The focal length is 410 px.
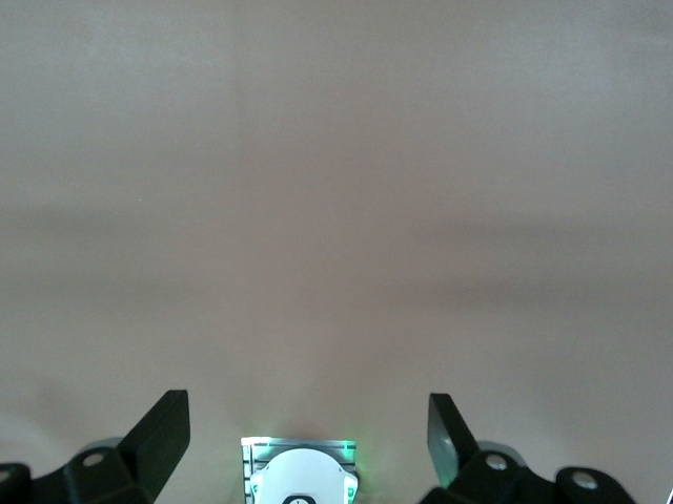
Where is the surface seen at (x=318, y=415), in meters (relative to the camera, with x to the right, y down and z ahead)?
(-0.035, 0.268, 0.673)

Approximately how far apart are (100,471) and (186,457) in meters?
0.705

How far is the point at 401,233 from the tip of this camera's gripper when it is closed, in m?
0.432

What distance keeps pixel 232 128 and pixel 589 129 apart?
1.535ft

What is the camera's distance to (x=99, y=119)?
1.736 ft

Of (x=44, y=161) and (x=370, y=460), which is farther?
(x=370, y=460)

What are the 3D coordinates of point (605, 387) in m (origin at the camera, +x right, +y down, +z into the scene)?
(0.431, 0.218, 0.652)

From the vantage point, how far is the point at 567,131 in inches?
20.89

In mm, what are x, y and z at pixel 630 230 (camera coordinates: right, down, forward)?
(412, -33, 571)

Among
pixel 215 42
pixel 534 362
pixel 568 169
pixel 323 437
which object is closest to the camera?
pixel 215 42

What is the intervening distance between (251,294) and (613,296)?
54.0 cm

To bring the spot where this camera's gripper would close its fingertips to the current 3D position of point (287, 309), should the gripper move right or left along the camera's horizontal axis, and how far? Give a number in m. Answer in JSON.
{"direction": "left", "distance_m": 0.067}

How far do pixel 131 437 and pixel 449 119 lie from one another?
51.2cm

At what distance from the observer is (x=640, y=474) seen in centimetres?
70.6

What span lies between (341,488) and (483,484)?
666mm

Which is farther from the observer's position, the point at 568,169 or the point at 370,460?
the point at 370,460

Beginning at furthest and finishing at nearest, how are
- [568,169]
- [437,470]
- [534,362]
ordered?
1. [534,362]
2. [568,169]
3. [437,470]

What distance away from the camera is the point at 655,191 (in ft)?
1.817

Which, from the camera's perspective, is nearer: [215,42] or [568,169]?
[215,42]

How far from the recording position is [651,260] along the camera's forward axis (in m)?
0.585

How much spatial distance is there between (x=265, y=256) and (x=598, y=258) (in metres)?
0.482

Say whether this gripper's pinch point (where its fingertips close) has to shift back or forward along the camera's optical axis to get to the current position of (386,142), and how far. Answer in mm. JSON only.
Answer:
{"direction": "forward", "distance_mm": 373}

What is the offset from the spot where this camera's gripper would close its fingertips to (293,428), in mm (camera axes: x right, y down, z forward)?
(-65, 236, 519)

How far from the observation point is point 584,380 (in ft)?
2.128

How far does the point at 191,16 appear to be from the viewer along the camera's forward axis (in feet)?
1.612

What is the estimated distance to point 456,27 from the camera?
49.4 centimetres

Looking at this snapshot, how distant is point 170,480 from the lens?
2.360ft
